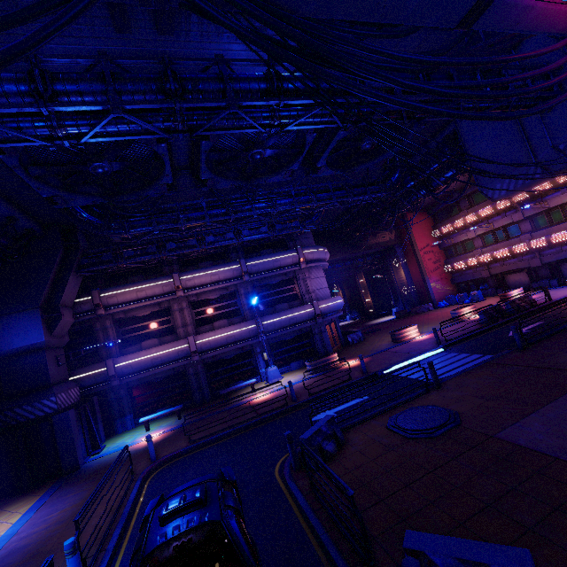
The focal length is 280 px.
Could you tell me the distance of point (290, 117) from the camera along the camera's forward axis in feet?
25.3

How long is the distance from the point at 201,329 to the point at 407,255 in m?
28.2

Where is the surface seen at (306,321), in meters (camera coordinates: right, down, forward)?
(1.82, 3.03, 22.81)

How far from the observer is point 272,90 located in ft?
23.3

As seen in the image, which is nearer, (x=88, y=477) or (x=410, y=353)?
(x=88, y=477)

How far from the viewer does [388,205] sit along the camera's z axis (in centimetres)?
2569

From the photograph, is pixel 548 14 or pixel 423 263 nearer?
pixel 548 14

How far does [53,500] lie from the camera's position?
10.9 m

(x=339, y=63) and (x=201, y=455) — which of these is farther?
(x=201, y=455)

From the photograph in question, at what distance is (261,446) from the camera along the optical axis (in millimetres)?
10953

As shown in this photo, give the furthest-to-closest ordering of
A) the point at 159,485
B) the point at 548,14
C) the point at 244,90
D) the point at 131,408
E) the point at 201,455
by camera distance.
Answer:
the point at 131,408
the point at 201,455
the point at 159,485
the point at 244,90
the point at 548,14

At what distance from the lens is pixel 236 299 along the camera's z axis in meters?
22.3

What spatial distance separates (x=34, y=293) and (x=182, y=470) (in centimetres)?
1200

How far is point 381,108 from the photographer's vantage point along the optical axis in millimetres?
8617

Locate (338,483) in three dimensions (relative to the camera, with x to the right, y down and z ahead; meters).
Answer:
(1.00, 3.62, 5.13)

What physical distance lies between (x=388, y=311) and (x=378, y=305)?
2205 millimetres

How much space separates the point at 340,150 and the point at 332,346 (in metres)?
15.7

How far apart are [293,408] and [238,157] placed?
12.2 meters

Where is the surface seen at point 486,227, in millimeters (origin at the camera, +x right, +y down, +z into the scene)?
(21146, -5851, 29484)

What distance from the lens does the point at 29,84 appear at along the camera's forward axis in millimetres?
5512

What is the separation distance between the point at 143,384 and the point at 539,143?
25.9 meters

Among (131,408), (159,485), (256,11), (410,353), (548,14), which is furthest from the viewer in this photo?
(131,408)

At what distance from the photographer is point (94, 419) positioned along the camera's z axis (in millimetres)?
16891
